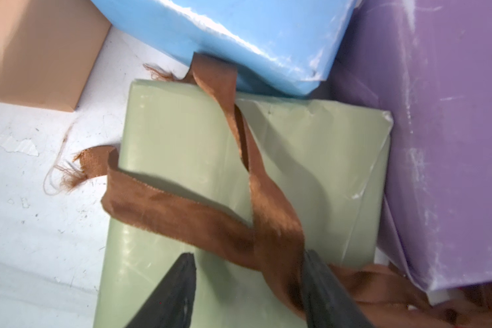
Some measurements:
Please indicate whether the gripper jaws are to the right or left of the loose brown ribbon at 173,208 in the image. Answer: right
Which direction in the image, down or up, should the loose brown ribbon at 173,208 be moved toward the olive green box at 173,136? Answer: up
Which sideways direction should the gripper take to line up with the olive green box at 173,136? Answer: left
